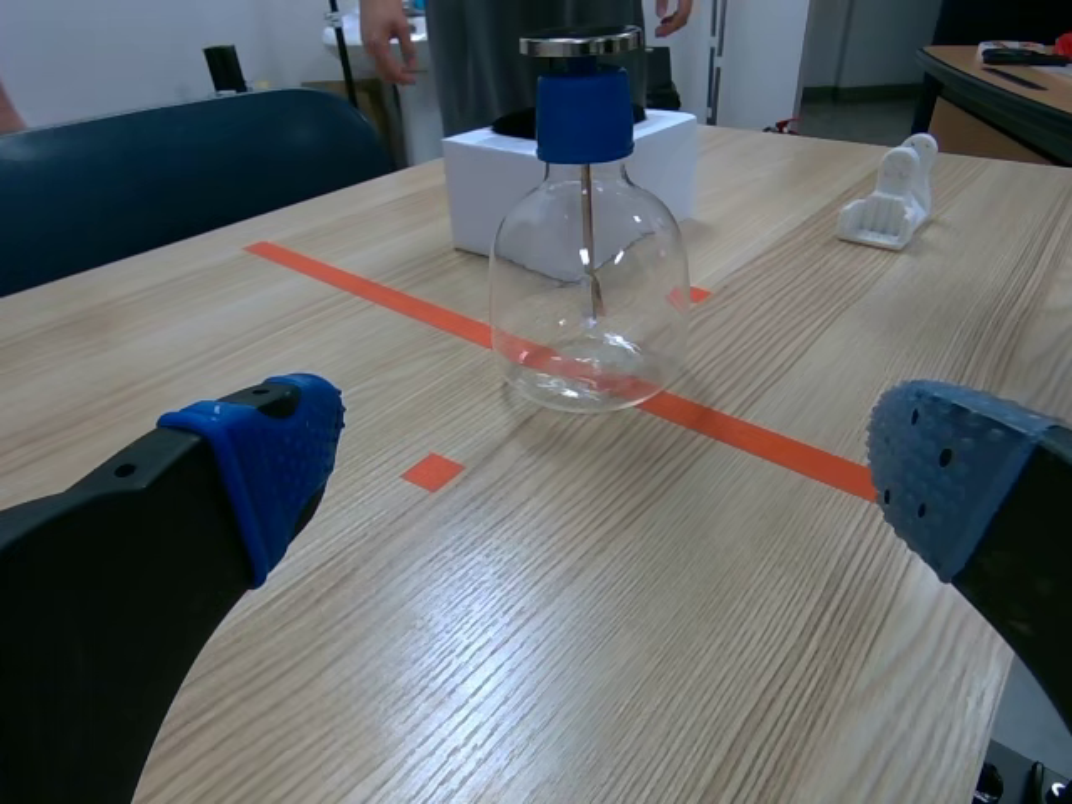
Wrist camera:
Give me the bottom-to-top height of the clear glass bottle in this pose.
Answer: About 4.0 inches.
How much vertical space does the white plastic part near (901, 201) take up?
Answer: About 1.9 inches.
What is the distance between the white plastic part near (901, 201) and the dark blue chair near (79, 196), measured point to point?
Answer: About 25.9 inches.
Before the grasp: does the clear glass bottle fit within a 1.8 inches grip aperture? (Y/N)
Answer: N.
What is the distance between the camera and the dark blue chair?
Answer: About 22.0 inches.
